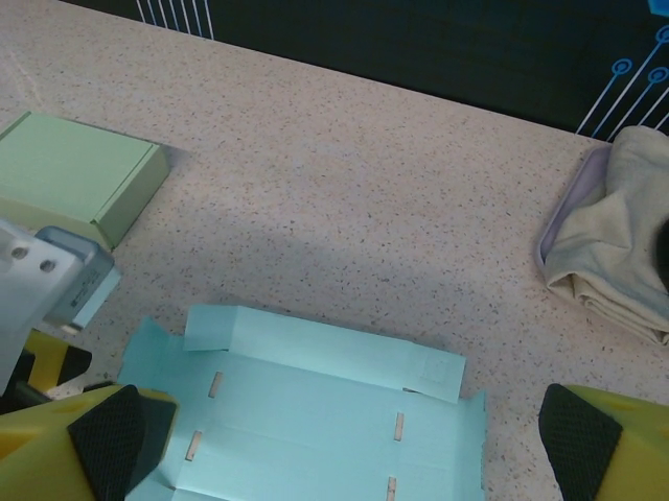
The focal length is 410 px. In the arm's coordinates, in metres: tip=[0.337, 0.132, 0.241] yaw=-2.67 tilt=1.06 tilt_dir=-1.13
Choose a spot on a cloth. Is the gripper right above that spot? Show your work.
Cloth: pixel (617, 240)
Spot straight below the gripper: (323, 489)
Offset right in the picture: about 0.259 m
Offset up in the picture: about 0.190 m
Picture right, in the arm's axes = (cos(yaw), sin(yaw)) = (cos(-2.67), sin(-2.67)) = (-0.891, -0.454)
Picture up, in the arm's axes = (-sin(yaw), cos(yaw)) = (0.454, -0.891)
Move = offset right * picture right + offset up * picture up = 0.259 * (-0.891, -0.454) + 0.190 * (0.454, -0.891) = (-0.145, -0.287) m
New position = tip + move = (0.337, 0.132) + (-0.145, -0.287) = (0.192, -0.155) m
Length of the move = sqrt((-0.145)^2 + (-0.287)^2) = 0.322 m
Lined up (within 0.02 m)? 0.322 >= 0.02, so no
